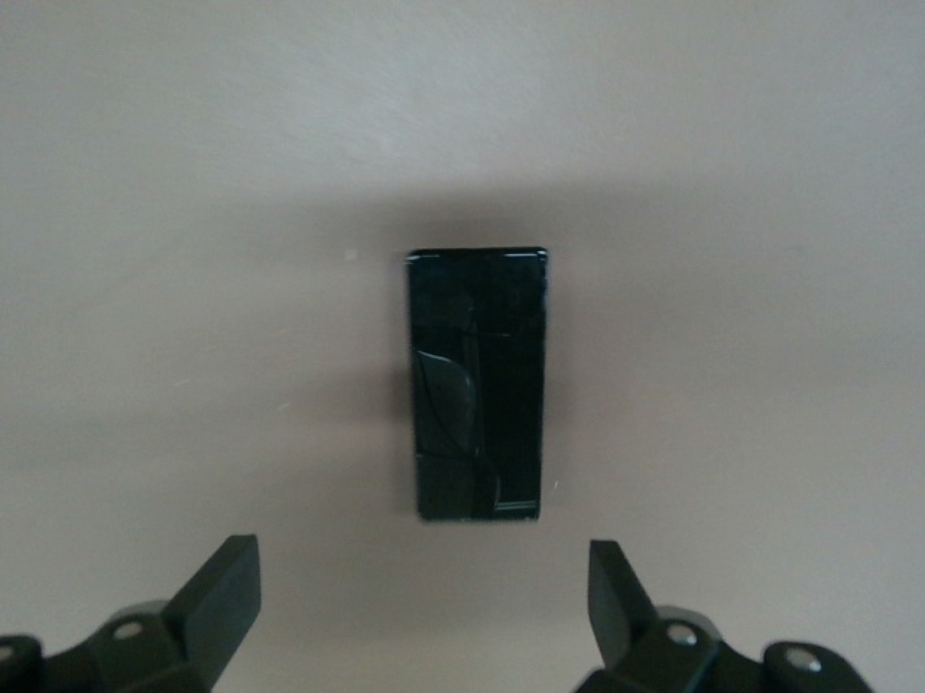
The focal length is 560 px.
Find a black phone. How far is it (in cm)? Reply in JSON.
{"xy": [477, 299], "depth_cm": 28.0}
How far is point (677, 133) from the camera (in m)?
0.267
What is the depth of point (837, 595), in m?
0.360
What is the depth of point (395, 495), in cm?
32.5
